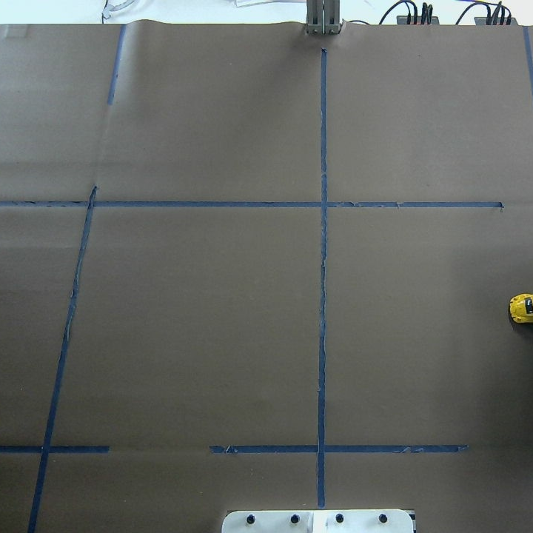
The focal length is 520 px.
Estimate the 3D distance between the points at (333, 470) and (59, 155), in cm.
72.1
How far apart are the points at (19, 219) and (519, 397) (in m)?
0.872
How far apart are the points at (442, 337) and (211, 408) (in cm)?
37.1
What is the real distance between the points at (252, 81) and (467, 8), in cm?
53.5
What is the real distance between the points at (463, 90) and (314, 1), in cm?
32.2
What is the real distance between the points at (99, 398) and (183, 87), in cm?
57.8
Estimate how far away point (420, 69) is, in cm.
101.1
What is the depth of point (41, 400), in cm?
77.5
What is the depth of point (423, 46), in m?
1.023
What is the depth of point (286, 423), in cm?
76.8
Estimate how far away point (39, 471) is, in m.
0.739
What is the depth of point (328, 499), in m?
0.732
